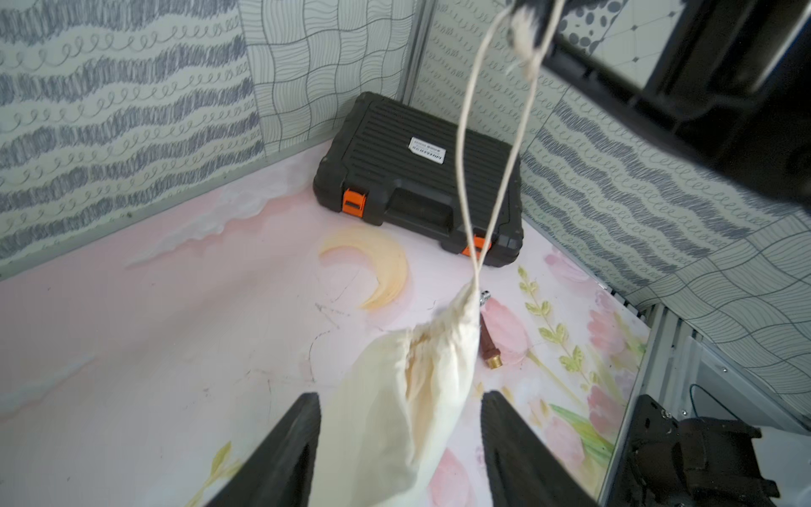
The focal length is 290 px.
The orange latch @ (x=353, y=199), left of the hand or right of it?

Left.

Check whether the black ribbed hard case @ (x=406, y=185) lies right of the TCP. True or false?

True.

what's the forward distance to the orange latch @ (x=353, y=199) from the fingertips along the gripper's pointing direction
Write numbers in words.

Three hundred ninety-four millimetres.

